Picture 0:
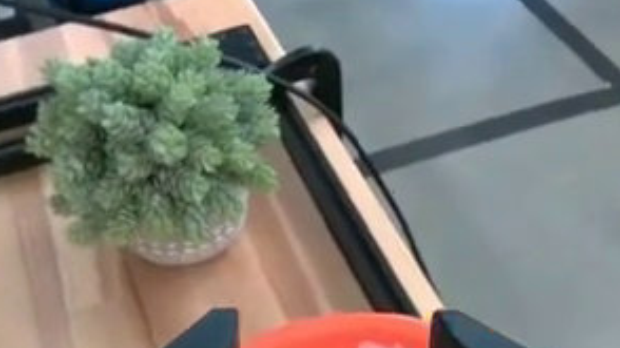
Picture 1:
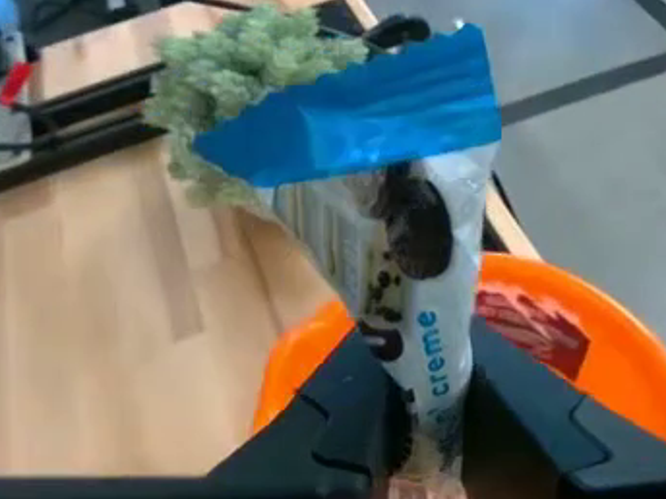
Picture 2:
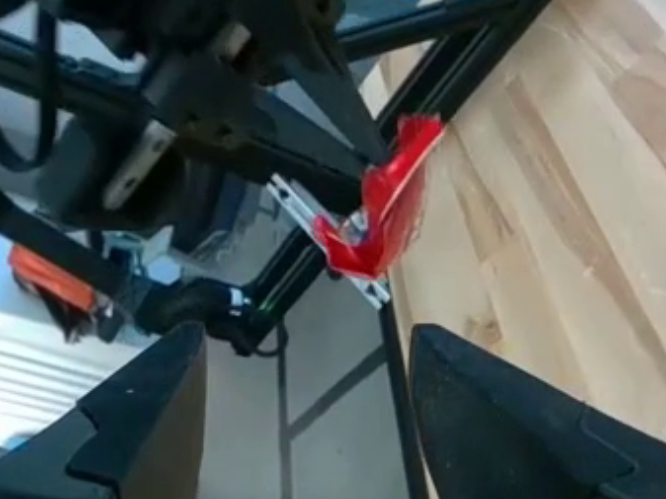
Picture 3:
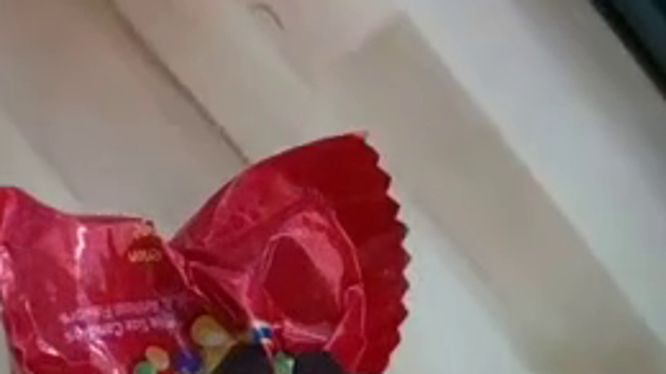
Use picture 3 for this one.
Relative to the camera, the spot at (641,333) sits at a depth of 0.3 metres.
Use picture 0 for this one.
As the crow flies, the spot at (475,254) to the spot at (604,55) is 0.9 metres.
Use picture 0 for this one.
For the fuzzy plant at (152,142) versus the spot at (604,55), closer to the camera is the fuzzy plant at (152,142).
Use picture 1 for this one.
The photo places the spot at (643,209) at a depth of 1.4 metres.
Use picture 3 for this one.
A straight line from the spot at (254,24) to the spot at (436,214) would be 0.1 metres long.
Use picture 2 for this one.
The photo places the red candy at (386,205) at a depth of 0.2 metres.
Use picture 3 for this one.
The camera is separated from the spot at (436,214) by 0.3 metres.
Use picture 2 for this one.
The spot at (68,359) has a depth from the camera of 3.7 metres.
